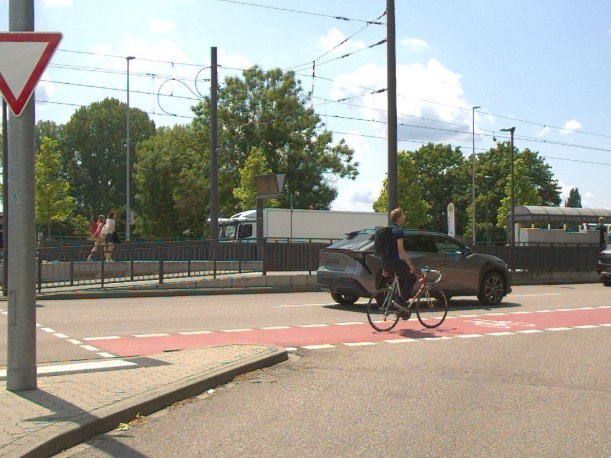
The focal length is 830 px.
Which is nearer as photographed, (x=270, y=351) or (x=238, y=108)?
(x=270, y=351)

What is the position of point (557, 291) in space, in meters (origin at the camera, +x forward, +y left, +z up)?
(23.27, -7.20, -1.71)

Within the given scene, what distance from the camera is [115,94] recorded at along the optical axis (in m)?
8.03

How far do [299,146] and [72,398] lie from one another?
64896 mm

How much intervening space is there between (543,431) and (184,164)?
69.0 meters

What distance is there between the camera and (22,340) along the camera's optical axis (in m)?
12.0

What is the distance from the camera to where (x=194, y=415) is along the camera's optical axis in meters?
7.26

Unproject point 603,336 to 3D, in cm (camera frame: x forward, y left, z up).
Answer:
(1282, -471, -163)

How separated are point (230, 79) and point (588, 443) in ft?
222

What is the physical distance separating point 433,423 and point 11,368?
5.13 m

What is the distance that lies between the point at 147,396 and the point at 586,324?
947 cm

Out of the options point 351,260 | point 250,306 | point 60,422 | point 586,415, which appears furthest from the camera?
point 250,306

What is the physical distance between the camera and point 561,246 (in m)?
28.4

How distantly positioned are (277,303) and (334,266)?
101 inches

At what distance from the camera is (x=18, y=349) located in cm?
1107

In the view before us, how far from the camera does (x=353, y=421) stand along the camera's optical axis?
22.8ft

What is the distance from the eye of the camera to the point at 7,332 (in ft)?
41.6

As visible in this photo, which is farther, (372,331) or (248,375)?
(372,331)

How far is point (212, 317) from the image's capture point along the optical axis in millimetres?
15151

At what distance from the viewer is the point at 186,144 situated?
74.3 metres

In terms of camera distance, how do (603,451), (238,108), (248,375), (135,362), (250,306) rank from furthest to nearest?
(238,108) > (250,306) > (135,362) > (248,375) > (603,451)

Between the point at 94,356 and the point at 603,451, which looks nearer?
the point at 603,451

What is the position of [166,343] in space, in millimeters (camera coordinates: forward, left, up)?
(11754, 1924, -1525)
